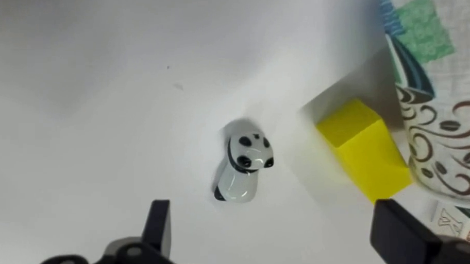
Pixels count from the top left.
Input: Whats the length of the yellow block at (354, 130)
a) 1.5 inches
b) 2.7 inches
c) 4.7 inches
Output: b
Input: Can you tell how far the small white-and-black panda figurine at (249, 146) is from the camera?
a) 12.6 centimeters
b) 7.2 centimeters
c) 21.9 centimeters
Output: c
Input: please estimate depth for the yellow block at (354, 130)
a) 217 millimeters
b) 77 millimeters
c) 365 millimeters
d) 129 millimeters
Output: a
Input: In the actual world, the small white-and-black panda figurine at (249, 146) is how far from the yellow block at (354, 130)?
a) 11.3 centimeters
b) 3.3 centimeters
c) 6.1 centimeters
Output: c
